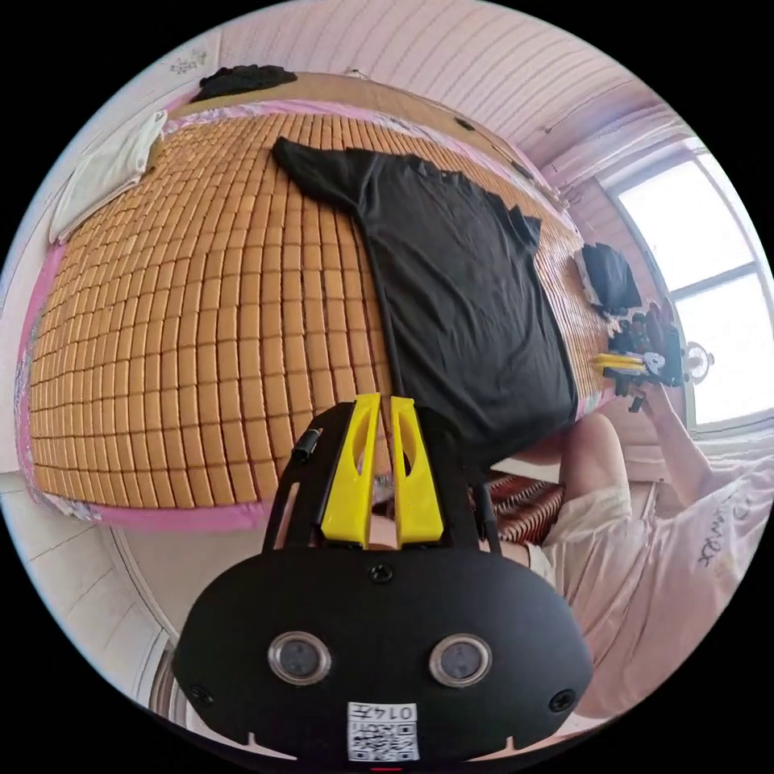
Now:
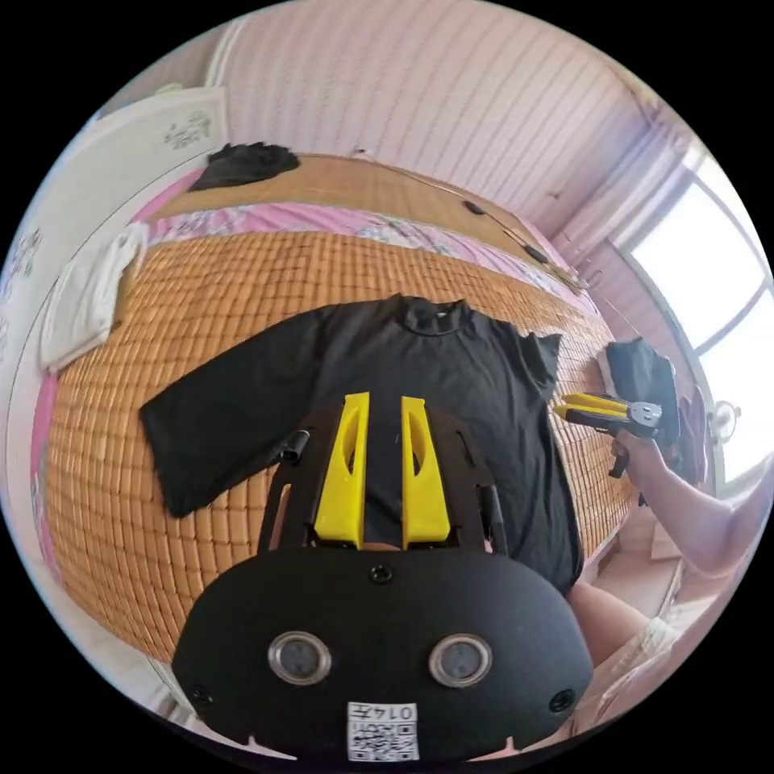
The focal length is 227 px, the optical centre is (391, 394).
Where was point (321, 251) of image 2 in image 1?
[340, 124]
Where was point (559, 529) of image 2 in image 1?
[554, 350]
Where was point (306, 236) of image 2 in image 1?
[325, 116]
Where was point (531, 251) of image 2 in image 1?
[518, 167]
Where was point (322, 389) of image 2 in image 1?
[359, 190]
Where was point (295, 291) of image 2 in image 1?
[325, 142]
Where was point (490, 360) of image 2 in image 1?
[484, 212]
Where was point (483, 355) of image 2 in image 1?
[478, 207]
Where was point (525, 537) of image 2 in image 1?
[528, 338]
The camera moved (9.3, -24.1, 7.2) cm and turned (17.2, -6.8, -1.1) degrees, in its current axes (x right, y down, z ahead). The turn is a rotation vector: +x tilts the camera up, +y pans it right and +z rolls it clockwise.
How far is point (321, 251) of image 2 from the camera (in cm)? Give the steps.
In image 1: (340, 124)
Lens distortion: too large to triangulate
Depth: about 45.2 cm
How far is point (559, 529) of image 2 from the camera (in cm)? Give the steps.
In image 1: (554, 350)
Lens distortion: too large to triangulate
Depth: about 34.2 cm
